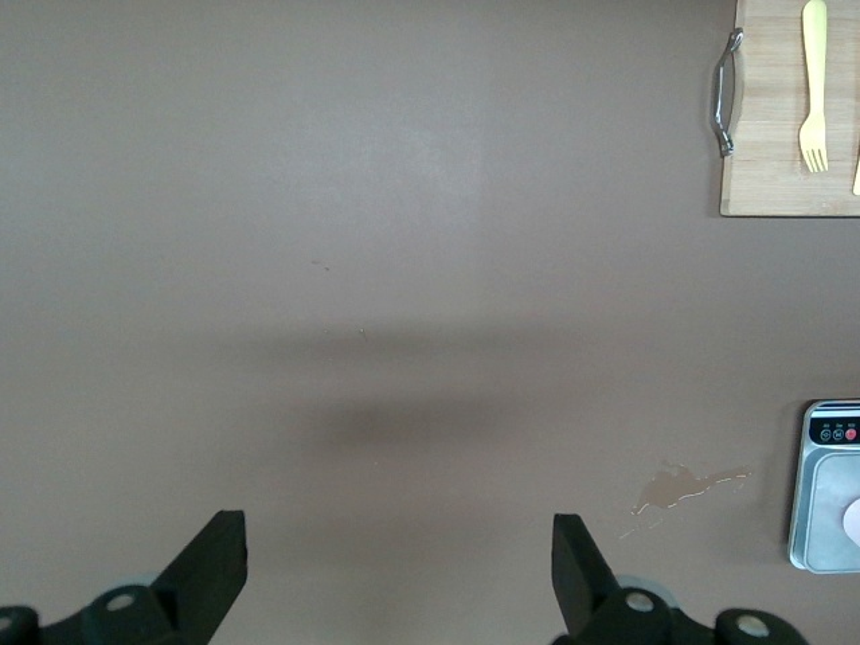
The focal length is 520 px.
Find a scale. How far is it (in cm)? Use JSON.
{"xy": [825, 516], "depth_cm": 57.2}
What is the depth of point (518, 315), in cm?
54.2
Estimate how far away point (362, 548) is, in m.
0.583
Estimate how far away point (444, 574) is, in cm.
59.5
